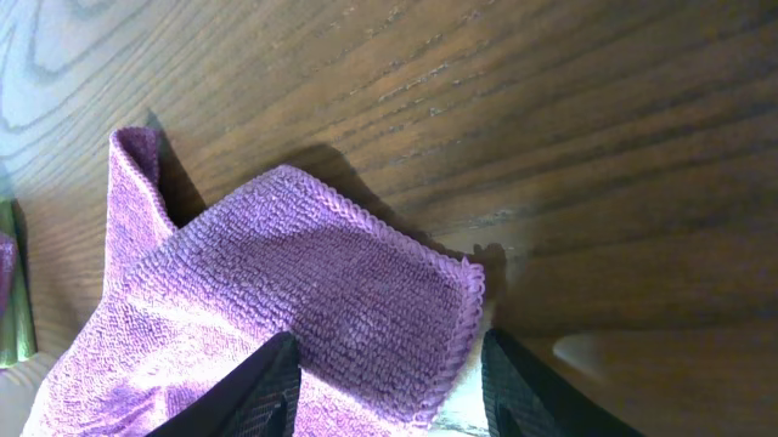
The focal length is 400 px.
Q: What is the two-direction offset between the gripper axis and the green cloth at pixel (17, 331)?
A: Left: 333 mm and down: 170 mm
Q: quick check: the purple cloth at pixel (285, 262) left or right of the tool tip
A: Left
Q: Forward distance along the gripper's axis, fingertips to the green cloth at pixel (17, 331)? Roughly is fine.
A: 204 mm
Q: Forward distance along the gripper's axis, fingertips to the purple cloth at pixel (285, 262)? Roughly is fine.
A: 18 mm
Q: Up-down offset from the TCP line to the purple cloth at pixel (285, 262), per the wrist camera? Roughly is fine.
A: Up: 17 mm
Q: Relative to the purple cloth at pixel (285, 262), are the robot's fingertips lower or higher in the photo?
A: Lower
